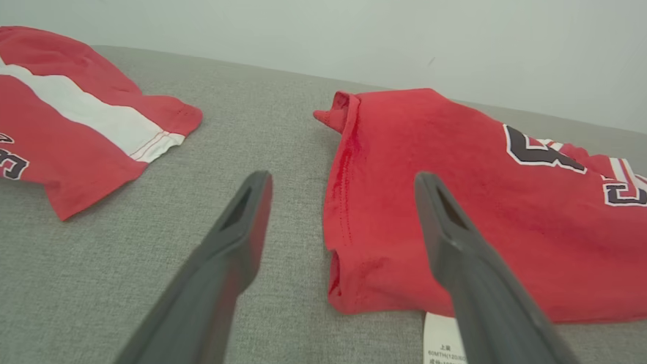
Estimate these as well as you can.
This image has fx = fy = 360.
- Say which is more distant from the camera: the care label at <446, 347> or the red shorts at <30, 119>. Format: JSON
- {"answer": "red shorts"}
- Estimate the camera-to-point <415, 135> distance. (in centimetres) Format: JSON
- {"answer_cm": 26.2}
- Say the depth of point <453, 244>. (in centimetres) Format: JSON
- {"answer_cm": 7.8}
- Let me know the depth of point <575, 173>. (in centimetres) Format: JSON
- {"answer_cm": 26.9}
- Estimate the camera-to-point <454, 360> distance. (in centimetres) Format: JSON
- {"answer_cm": 18.8}
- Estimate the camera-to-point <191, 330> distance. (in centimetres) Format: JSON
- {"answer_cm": 6.2}
